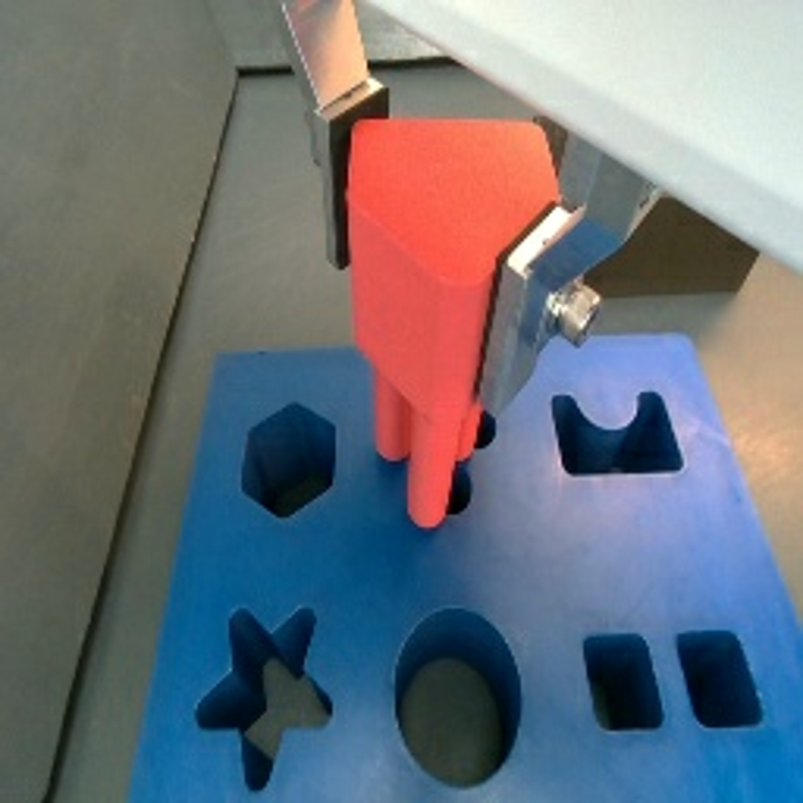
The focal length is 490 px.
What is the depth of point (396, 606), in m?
0.18
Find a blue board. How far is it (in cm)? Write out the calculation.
Position in the image: (610, 572)
Opposite edges: (177, 569), (776, 569)
Apparent span = 776 − 177 = 599 px
Real span ≈ 22.8 cm
Depth = focal length × real span / apparent span = 490 × 22.8 / 599 = 18.7 cm
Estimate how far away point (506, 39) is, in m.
0.08
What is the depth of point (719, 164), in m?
0.06
